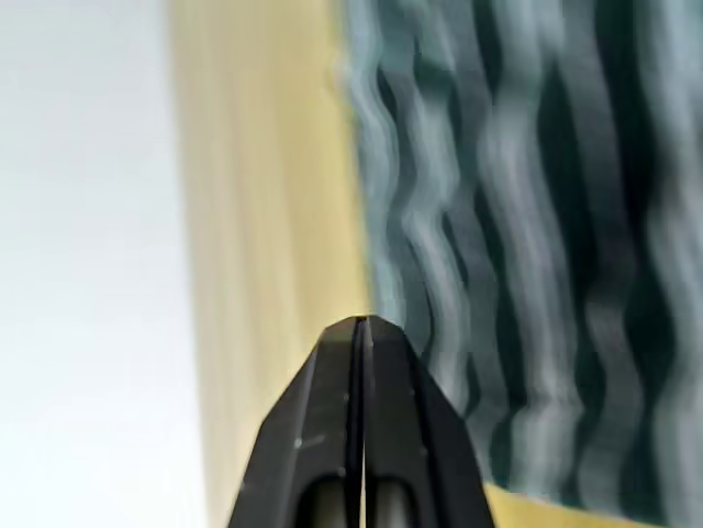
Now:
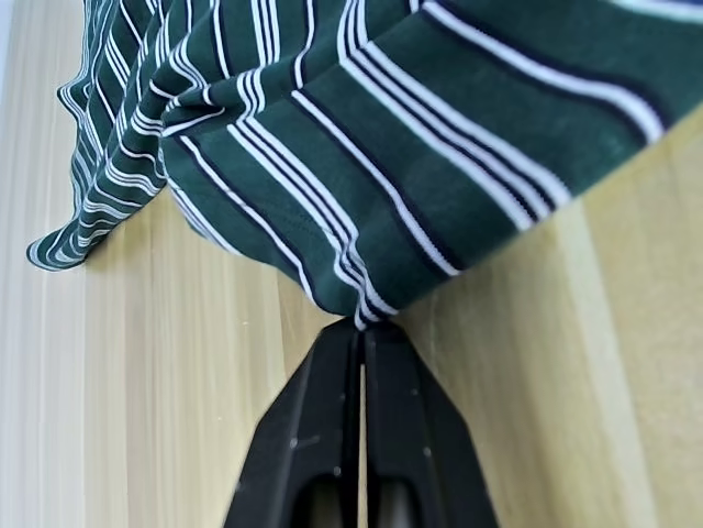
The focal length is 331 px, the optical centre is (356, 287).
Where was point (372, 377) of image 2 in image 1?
on the gripper
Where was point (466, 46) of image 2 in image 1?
moved
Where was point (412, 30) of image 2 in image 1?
moved
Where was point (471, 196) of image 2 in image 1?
moved
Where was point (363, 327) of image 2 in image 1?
on the gripper
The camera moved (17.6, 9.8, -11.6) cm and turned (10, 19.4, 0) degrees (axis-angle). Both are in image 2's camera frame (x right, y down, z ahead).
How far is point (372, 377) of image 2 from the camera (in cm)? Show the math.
Match in image 1: it moves with the camera, so can't triangulate
Depth by eye ≈ 6.7 cm
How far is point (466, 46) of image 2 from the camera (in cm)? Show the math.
Match in image 1: it moved, so can't triangulate
Depth by eye ≈ 7.3 cm
